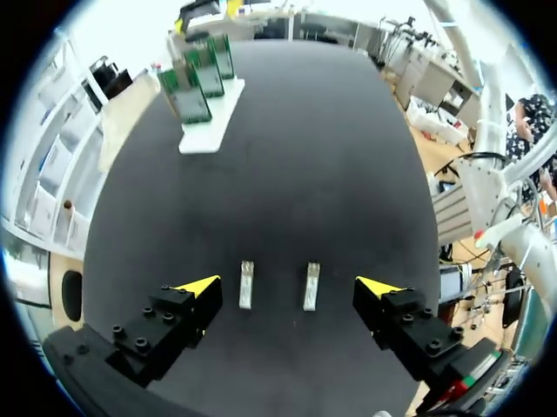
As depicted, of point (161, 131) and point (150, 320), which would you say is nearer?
point (150, 320)

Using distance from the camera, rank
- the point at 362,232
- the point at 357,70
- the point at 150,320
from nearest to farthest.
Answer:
1. the point at 150,320
2. the point at 362,232
3. the point at 357,70

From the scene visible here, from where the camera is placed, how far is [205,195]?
0.25m

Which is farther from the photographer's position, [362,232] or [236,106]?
[236,106]

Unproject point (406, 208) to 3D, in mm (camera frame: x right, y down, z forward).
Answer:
(189, -6, 247)

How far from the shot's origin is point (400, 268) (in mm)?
214

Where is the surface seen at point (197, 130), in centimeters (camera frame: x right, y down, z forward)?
(-15.5, -14.1, 26.6)

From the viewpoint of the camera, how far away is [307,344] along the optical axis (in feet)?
0.58

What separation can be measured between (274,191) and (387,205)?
17.1 centimetres

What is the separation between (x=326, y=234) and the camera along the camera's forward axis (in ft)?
0.76

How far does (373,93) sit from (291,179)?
355 millimetres

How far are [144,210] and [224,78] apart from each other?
1.010 feet

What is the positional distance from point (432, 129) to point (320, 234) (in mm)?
1994

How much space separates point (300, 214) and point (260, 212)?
0.172 ft

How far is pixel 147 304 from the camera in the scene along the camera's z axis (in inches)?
7.13

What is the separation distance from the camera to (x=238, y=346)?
174 millimetres

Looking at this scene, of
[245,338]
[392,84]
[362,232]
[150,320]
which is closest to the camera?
[150,320]

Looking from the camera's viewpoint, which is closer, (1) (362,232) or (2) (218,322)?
(2) (218,322)

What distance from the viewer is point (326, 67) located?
0.40 m

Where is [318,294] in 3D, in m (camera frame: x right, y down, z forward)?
(0.038, 0.098, 0.203)

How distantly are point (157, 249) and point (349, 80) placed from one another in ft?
1.85

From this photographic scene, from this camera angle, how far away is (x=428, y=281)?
0.672 feet

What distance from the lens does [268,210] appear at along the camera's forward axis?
0.24 m
